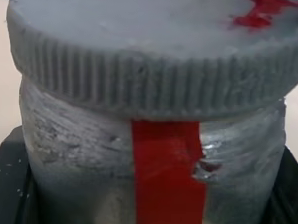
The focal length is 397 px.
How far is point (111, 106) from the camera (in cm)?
5.3
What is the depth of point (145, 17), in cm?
5.9
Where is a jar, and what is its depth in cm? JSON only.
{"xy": [158, 217], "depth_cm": 5.9}
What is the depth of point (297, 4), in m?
0.062
